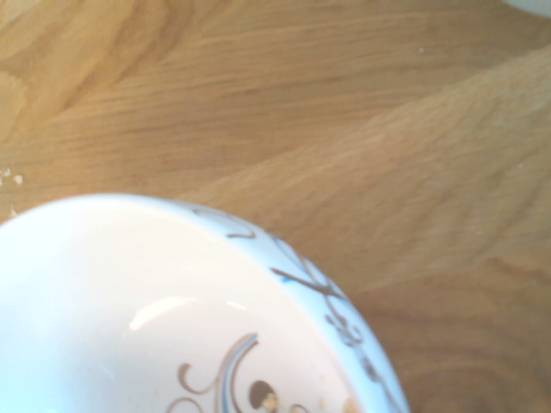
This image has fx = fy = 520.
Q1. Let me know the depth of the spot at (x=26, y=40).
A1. 0.22 meters.

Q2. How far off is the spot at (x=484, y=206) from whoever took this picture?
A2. 0.15 meters.

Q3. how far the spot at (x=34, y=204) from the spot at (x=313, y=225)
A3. 0.12 meters.

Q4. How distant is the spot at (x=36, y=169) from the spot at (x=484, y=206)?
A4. 0.17 meters.

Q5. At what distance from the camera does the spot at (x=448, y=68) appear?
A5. 0.15 meters.

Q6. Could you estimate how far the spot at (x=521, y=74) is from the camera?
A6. 0.14 meters.

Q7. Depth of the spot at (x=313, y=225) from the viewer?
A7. 0.17 meters.

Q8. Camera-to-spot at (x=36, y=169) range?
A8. 0.22 meters.

